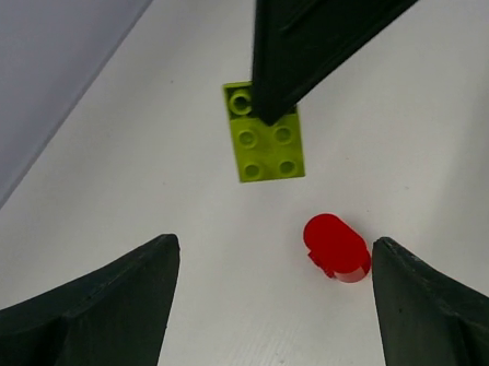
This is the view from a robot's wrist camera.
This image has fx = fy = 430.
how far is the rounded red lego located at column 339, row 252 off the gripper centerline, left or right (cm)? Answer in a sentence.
The lateral offset of the rounded red lego located at column 339, row 252 from the gripper fingertips is 4.9cm right.
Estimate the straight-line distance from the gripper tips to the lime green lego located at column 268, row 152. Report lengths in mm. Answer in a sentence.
The lime green lego located at column 268, row 152 lies roughly 54mm from the fingertips.
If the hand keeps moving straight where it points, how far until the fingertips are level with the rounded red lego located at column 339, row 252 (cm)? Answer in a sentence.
The rounded red lego located at column 339, row 252 lies ahead of the gripper tips, along the gripper axis, by 11.2cm.
